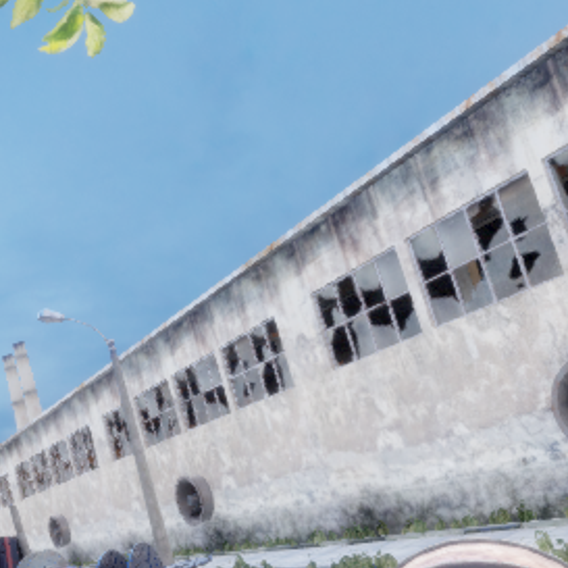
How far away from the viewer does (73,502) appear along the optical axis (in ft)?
128

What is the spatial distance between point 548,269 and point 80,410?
83.5ft

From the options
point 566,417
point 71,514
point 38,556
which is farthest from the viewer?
point 71,514

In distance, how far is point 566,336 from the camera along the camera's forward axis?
1598 cm

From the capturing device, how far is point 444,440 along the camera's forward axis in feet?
60.6

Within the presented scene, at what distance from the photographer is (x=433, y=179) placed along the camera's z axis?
18566mm

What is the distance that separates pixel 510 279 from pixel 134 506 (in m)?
21.9

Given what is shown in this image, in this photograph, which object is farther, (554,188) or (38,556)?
(38,556)

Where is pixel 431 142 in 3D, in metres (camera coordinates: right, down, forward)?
(3.67, -3.43, 18.58)

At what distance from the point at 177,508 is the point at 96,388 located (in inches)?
360

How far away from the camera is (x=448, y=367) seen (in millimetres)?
18320

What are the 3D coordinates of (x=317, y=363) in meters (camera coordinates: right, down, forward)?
(1.01, 2.76, 22.08)

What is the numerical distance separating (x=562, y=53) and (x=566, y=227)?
368cm

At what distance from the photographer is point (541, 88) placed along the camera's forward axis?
1642 centimetres

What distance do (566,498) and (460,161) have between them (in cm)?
853

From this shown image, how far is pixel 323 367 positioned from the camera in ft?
71.7

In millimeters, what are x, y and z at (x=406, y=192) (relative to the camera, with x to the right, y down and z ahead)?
(3194, -2273, 19226)

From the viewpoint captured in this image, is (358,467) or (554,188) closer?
(554,188)

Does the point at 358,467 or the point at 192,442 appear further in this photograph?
the point at 192,442

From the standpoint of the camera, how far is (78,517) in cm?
3866

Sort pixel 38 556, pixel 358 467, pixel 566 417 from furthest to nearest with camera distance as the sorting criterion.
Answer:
1. pixel 38 556
2. pixel 358 467
3. pixel 566 417

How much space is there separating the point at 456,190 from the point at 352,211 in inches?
139

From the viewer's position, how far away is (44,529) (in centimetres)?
4351
